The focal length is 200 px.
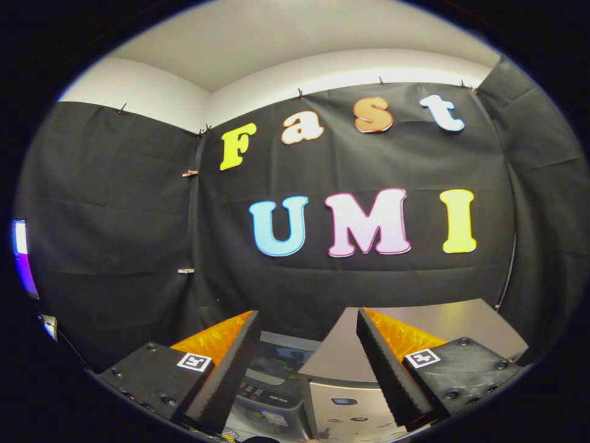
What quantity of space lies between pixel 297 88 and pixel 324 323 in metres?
1.65

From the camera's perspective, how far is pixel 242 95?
1.37m

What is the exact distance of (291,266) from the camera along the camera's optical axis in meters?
0.95

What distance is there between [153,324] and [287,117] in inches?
64.55

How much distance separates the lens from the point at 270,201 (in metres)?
1.03

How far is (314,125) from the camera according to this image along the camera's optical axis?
0.97 metres

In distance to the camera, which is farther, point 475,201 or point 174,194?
point 174,194

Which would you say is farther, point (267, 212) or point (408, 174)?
point (267, 212)

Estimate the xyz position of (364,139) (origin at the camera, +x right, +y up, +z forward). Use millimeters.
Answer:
(325, 456, 851)

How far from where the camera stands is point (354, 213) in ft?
2.79

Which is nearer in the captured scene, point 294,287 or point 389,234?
point 389,234

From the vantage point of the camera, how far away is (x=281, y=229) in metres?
0.99

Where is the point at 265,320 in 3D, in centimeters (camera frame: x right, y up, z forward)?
(-17.5, -62.8, 98.6)

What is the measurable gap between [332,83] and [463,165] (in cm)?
99.5

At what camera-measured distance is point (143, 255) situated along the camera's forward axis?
0.89 m

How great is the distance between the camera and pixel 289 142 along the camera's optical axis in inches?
40.19

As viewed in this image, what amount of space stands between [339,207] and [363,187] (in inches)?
5.75

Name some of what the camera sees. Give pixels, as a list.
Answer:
- lit screen (21, 253)
- flat silver-grey top panel (451, 323)
- thin cable (509, 270)
